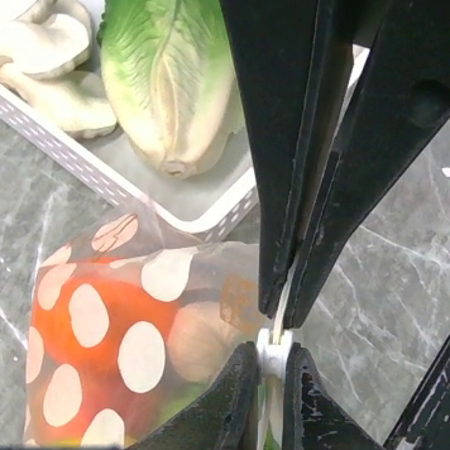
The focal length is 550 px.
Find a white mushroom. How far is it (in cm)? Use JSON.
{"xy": [47, 47], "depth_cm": 38.5}
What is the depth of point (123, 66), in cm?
37.3
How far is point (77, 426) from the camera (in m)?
0.25
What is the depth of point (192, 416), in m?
0.09
